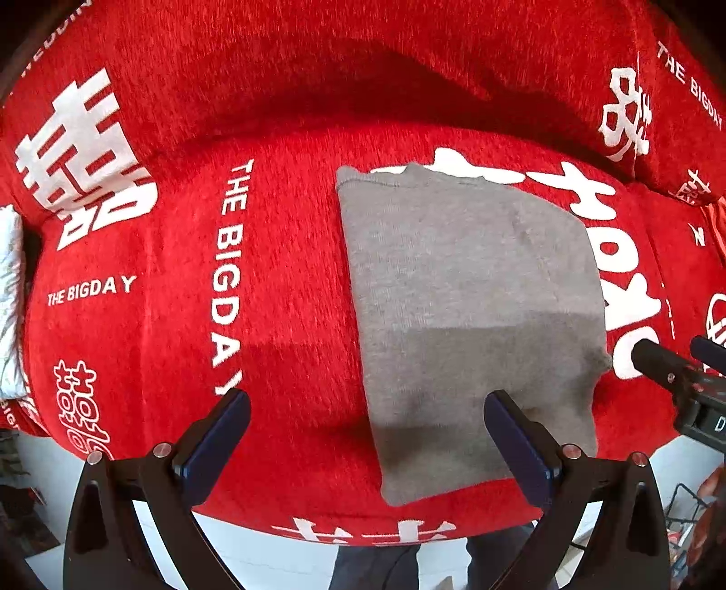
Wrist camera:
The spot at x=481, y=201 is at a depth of 23 cm.
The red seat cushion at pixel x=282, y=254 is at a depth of 27 cm.
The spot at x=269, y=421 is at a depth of 23 cm.
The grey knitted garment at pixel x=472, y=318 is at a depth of 19 cm.
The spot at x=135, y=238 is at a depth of 32 cm.
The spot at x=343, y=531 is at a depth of 22 cm.
